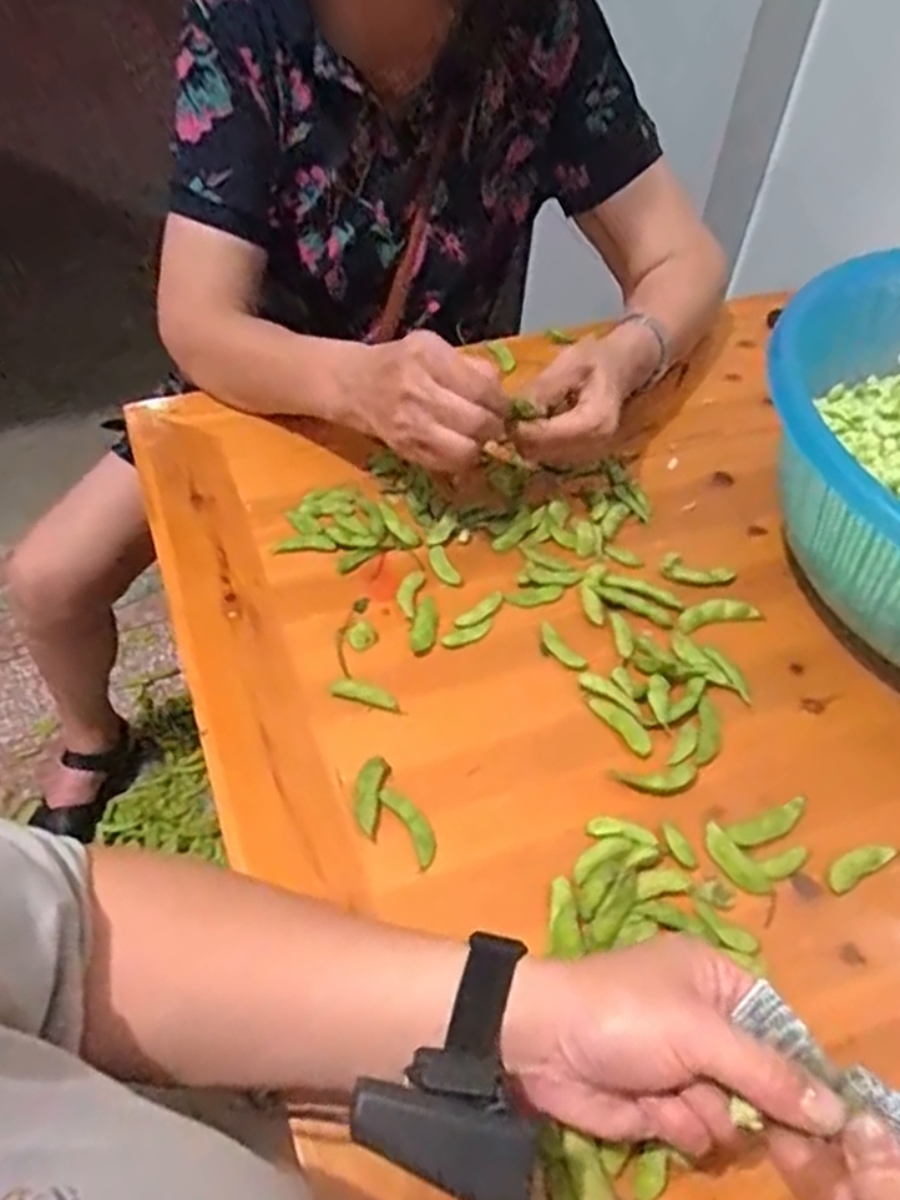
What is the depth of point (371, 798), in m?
0.485
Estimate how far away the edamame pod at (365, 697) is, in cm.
53.2
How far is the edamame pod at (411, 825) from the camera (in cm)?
48.0
